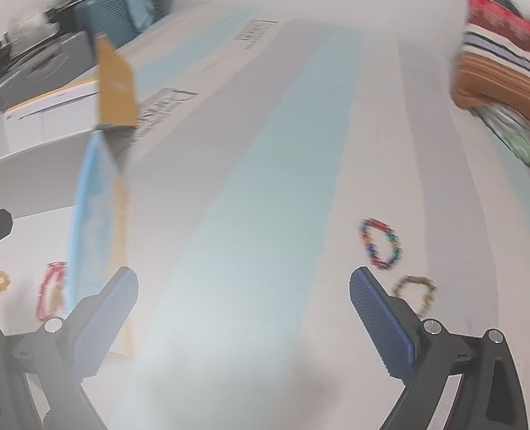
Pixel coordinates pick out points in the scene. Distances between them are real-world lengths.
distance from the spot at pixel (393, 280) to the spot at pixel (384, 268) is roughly 1.8cm
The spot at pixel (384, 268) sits 29.2cm from the camera.
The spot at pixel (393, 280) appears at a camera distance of 28.3cm.
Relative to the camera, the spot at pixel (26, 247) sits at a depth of 27.0cm.
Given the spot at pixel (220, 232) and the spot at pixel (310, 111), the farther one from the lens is the spot at pixel (310, 111).
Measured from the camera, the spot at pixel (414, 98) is 57.8cm away.
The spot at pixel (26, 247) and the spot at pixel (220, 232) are 30.2cm apart.
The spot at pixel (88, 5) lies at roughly 56.9cm from the camera.
